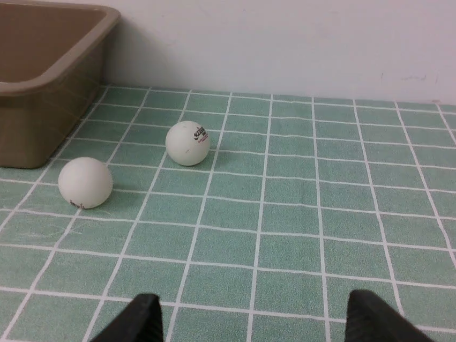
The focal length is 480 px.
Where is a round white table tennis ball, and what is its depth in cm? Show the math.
Location: (85, 178)
Edge pixels: (61, 170), (110, 195)
Apparent span = √((110 - 61)² + (195 - 170)²) = 55 px
Real span ≈ 4.0 cm
Distance from the camera = focal length · real span / apparent span = 480 · 4.0 / 55 = 34.9 cm
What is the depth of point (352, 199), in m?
0.41
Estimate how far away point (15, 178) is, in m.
0.41
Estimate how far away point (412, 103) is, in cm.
57.1
